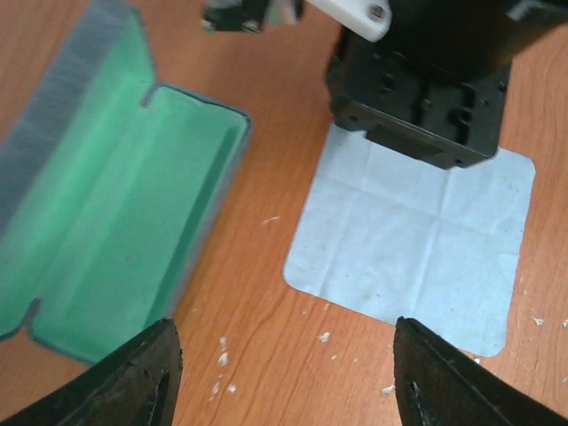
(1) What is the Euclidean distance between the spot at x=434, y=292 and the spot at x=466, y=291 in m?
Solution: 0.020 meters
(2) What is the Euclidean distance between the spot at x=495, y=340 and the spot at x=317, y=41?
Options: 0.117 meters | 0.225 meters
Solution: 0.225 meters
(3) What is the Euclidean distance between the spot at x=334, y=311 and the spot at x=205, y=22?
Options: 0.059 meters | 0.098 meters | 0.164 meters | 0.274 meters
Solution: 0.164 meters
